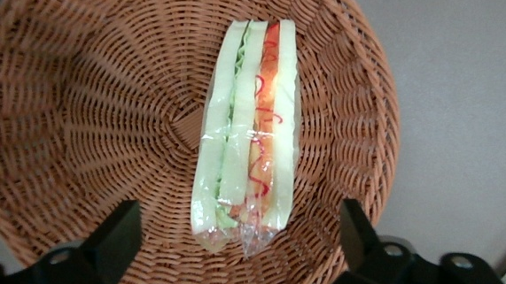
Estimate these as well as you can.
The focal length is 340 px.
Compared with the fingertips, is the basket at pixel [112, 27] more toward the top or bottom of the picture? Top.
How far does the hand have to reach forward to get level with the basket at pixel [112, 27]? About 121 millimeters.
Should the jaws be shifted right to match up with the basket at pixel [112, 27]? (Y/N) N.
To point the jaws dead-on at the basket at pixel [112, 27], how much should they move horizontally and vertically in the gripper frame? 123 millimeters to the left / 89 millimeters up.
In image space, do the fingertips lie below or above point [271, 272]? Above.
